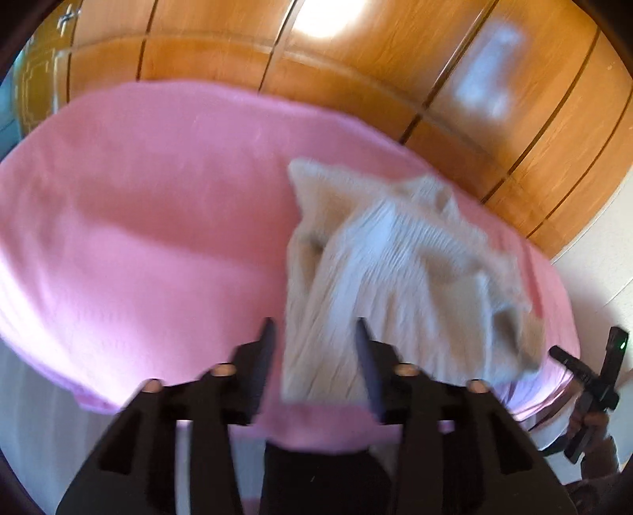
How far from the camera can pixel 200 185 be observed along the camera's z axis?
0.752 ft

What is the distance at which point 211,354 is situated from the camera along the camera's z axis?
166 mm

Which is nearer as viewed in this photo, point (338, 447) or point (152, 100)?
point (338, 447)

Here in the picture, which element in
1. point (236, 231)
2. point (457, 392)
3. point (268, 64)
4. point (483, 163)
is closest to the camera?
point (457, 392)

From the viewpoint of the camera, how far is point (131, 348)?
0.460 ft

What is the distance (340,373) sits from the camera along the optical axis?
167 millimetres

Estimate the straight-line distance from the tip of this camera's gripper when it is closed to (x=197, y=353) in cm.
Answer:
10.0

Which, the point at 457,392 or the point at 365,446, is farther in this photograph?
the point at 365,446

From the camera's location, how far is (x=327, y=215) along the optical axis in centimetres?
24.3

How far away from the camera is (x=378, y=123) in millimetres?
523

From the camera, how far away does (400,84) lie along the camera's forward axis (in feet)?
1.445

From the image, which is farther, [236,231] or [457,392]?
[236,231]

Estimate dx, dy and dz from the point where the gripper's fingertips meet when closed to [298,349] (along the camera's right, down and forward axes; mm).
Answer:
(-11, 27, 39)

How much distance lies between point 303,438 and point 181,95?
0.560 m

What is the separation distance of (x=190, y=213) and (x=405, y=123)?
56.2cm

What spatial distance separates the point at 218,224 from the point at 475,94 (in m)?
0.689

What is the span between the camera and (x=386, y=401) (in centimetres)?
6.8

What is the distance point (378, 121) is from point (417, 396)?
0.620 meters

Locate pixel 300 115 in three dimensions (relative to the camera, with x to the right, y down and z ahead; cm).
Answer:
(-2.8, -30.9, 43.5)

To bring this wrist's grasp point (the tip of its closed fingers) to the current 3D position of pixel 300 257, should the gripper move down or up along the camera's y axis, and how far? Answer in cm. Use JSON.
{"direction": "up", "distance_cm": 4.1}

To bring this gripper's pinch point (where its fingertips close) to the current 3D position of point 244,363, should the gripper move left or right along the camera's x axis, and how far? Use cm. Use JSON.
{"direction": "left", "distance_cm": 2.6}

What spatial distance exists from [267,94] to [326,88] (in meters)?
0.139

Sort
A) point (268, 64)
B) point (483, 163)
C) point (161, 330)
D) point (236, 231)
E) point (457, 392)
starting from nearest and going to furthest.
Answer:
point (457, 392) → point (161, 330) → point (236, 231) → point (268, 64) → point (483, 163)

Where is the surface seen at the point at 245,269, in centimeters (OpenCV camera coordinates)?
(-6.1, 0.5, 21.3)

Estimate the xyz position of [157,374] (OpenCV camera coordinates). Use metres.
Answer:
(-0.117, 0.082, 0.140)

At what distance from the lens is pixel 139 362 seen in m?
0.138

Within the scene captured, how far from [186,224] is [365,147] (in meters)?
0.386
